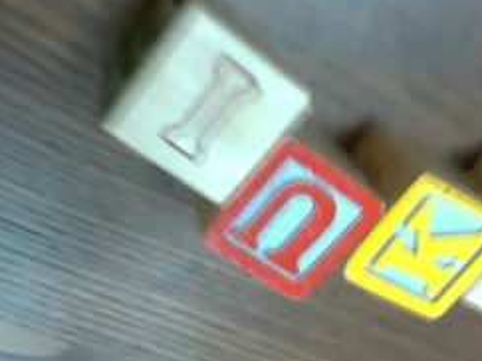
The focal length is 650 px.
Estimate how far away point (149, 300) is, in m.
0.183
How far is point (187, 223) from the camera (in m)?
0.170
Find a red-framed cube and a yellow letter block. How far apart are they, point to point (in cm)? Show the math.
Red-framed cube: pixel (300, 215), depth ≈ 13.7 cm
Yellow letter block: pixel (441, 235), depth ≈ 14.1 cm
Gap in the image plane ≈ 3.2 cm
Depth gap = 14.1 - 13.7 = 0.4 cm
Distance = sqrt(gap in the image plane^2 + depth gap^2) = sqrt(3.2^2 + 0.4^2) = 3.2 cm
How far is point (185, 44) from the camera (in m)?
0.116
